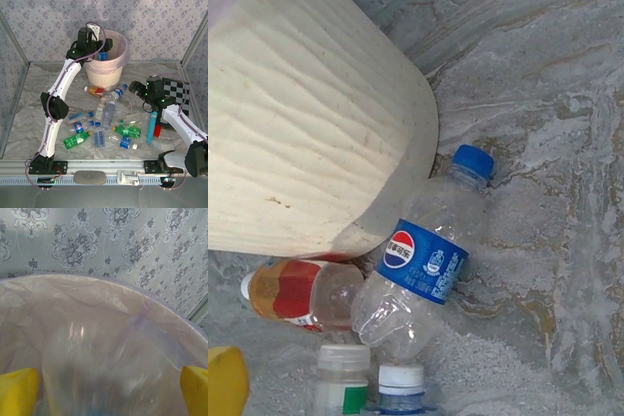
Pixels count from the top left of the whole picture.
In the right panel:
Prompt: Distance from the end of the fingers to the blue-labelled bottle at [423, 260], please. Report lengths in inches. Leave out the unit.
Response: 6.7

